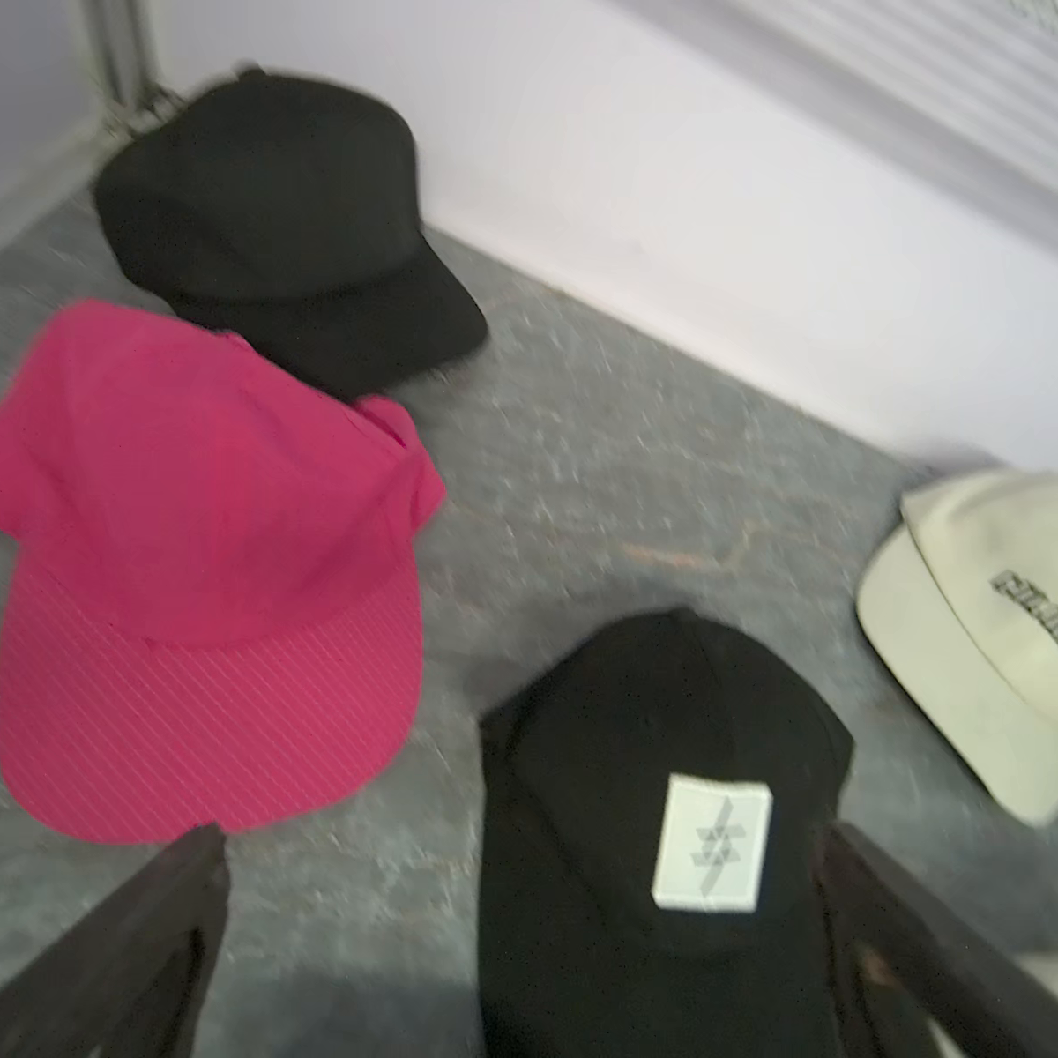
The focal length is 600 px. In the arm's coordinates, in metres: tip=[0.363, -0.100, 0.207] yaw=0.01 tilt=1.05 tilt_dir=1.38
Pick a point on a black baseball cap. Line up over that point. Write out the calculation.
Black baseball cap: at (260, 214)
Spot straight below the gripper: (355, 892)
Gap right in the picture ≈ -0.100 m
Gap up in the picture ≈ 0.311 m
Picture right, in the arm's axes = (cos(yaw), sin(yaw)) = (cos(0.01), sin(0.01)) = (1.000, 0.010)
Picture up, in the arm's axes = (-sin(yaw), cos(yaw)) = (-0.010, 1.000)
Move = gap right × picture right + gap up × picture up = -0.100 × (1.000, 0.010) + 0.311 × (-0.010, 1.000) = (-0.103, 0.310) m
Target = tip + move = (0.363, -0.100) + (-0.103, 0.310) = (0.260, 0.210) m
Distance to move = √((-0.103)² + 0.310²) = 0.327 m
Lined up already (within 0.02 m)? 0.327 ≥ 0.02, so no
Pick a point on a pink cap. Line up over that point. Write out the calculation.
Pink cap: at (212, 509)
Spot straight below the gripper: (355, 892)
Gap right in the picture ≈ -0.085 m
Gap up in the picture ≈ 0.136 m
Picture right, in the arm's axes = (cos(yaw), sin(yaw)) = (cos(0.01), sin(0.01)) = (1.000, 0.010)
Picture up, in the arm's axes = (-sin(yaw), cos(yaw)) = (-0.010, 1.000)
Move = gap right × picture right + gap up × picture up = -0.085 × (1.000, 0.010) + 0.136 × (-0.010, 1.000) = (-0.086, 0.135) m
Target = tip + move = (0.363, -0.100) + (-0.086, 0.135) = (0.277, 0.035) m
Distance to move = √((-0.086)² + 0.135²) = 0.160 m
Lined up already (within 0.02 m)? 0.160 ≥ 0.02, so no
